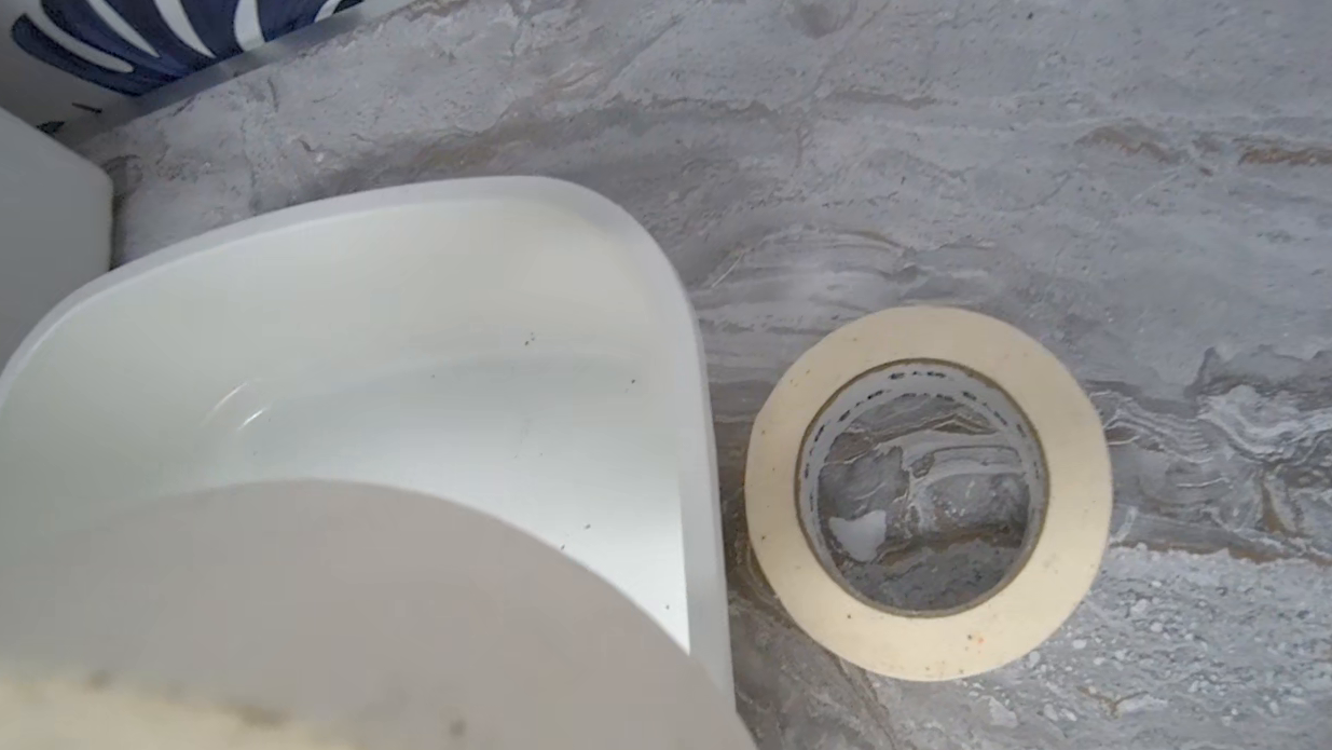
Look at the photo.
Q1. Quick one: is the cream art tape roll @ x=957, y=355 under 0.05 meters wide?
A1. no

